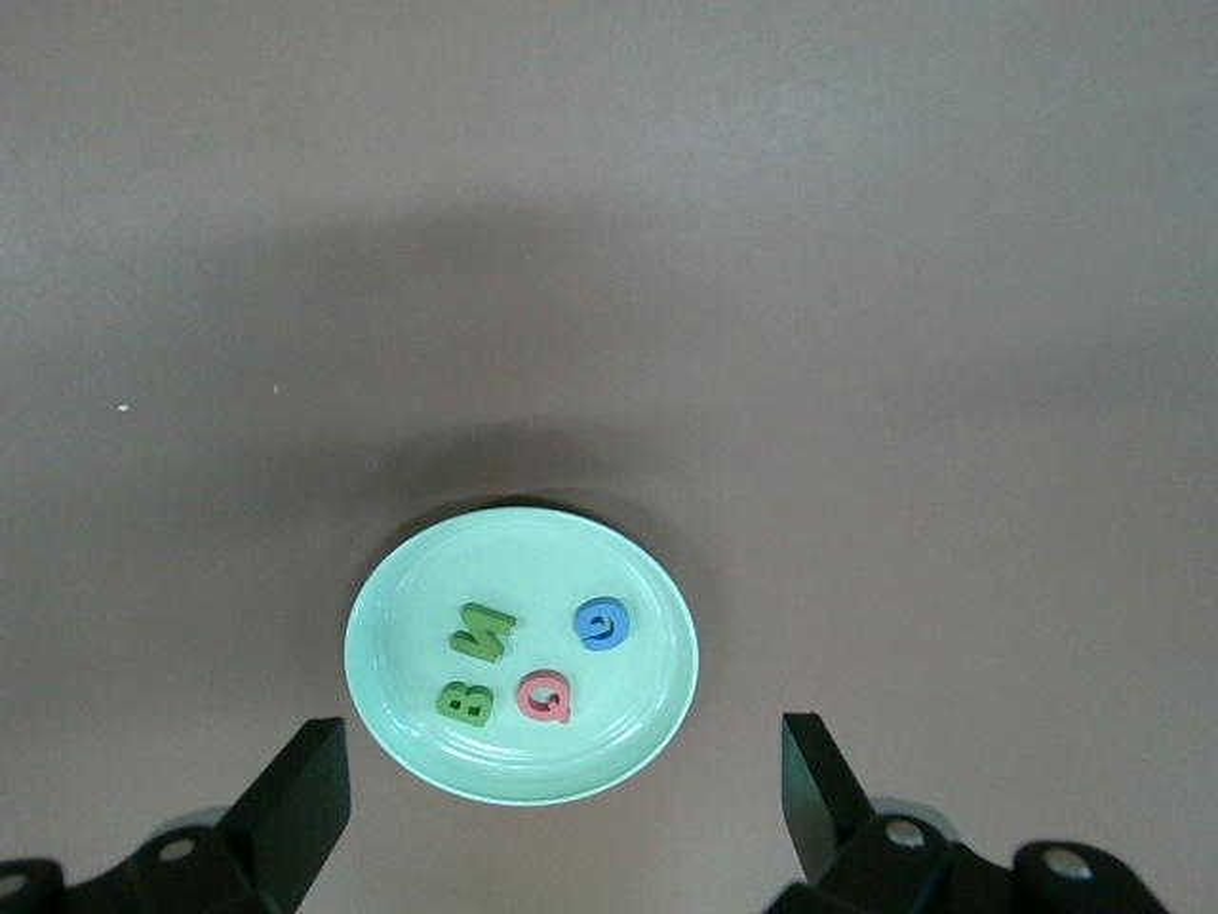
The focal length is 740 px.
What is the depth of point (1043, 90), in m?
0.34
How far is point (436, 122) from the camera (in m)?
0.34
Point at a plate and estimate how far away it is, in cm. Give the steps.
Location: (522, 646)
Edge pixels: (345, 655), (697, 655)
Size in the image = 697 - 345 = 352 px
Real size ≈ 19.7 cm
Depth = focal length × real size / size in the image = 740 × 19.7 / 352 = 41.4 cm
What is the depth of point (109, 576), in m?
0.42
